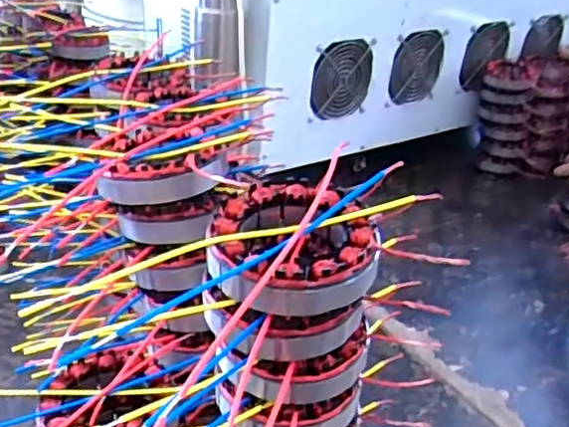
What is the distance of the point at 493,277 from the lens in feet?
2.808

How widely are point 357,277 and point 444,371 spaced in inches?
16.15

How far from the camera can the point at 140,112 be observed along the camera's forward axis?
0.488m

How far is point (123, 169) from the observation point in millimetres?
404

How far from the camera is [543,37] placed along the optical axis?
1.236 metres

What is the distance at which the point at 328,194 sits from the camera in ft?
1.176

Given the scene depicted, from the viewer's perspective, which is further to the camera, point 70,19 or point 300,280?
point 70,19

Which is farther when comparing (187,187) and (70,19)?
(70,19)

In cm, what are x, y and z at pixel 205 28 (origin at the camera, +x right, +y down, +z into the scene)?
(-10.6, -24.1, 89.1)

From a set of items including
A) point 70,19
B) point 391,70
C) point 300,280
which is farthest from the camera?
point 391,70

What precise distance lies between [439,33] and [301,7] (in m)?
0.292

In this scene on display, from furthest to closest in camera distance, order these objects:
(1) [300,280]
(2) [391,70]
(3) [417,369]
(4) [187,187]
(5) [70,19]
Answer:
(2) [391,70] → (5) [70,19] → (3) [417,369] → (4) [187,187] → (1) [300,280]

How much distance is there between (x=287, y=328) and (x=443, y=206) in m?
0.780

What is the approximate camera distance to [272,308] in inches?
12.29

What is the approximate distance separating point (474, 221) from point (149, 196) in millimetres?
722

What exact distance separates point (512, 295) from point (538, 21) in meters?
0.591

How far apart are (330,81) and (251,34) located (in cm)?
14.8

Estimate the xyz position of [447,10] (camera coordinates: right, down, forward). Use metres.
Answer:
(0.252, -0.310, 1.071)

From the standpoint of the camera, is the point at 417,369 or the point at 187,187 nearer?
the point at 187,187

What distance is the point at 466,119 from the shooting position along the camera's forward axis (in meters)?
1.184

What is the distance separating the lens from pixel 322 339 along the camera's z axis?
0.334 metres

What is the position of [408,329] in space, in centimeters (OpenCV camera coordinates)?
(14.1, 13.5, 73.7)

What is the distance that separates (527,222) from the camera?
1.061 meters
